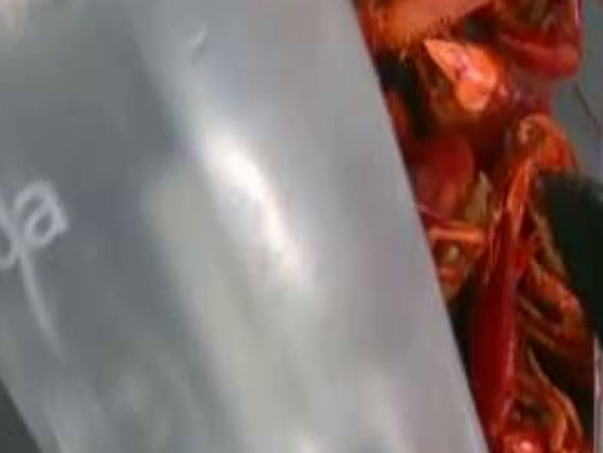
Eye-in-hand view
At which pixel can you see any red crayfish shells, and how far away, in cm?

<477, 2>, 19.5 cm

